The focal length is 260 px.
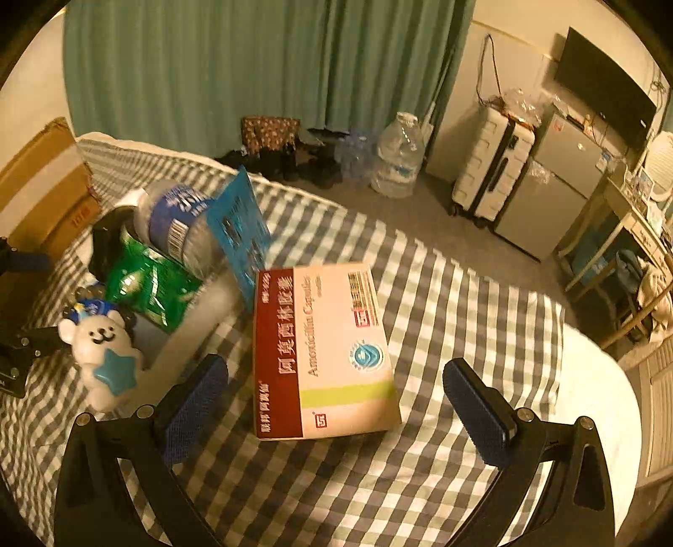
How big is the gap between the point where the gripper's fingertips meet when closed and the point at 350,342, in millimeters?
11

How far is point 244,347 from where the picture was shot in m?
0.16

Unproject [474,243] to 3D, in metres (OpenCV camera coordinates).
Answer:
(0.701, -0.196, 1.182)

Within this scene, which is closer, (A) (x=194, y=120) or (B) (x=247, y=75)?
(A) (x=194, y=120)

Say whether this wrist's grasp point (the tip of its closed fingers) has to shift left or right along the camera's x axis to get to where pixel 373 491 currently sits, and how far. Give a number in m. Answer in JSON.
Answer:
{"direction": "right", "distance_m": 0.020}

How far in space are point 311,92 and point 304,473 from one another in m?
1.96

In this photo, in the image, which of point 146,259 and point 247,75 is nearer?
point 146,259

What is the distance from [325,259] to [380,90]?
1.73 metres

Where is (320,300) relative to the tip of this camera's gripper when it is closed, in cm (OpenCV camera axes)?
(-1.1, -2.6, 2.3)

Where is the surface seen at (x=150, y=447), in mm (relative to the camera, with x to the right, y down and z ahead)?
(-49, 44, 45)

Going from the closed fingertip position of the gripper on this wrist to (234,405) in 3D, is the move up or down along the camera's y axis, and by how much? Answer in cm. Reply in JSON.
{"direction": "down", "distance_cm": 3.7}

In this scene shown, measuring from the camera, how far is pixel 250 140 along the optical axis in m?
1.30

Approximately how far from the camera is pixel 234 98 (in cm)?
103.4

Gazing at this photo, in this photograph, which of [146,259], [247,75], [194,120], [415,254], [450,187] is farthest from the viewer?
[450,187]

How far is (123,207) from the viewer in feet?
0.56

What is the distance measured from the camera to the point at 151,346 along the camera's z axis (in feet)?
0.43

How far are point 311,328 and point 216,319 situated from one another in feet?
0.21

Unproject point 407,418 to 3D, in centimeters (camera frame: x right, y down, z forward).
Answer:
(4.3, 8.2, 13.7)

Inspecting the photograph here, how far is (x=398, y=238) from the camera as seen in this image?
0.696 ft

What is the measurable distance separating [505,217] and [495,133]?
0.46 metres

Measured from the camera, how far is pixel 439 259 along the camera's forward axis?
207 millimetres

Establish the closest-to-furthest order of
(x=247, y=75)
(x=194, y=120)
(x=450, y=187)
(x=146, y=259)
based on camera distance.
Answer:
1. (x=146, y=259)
2. (x=194, y=120)
3. (x=247, y=75)
4. (x=450, y=187)

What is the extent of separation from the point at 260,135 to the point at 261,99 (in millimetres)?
240

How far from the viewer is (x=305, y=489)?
10.9 cm

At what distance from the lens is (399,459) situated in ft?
0.40

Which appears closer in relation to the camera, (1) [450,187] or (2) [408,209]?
(2) [408,209]

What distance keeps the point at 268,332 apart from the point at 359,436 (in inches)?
3.11
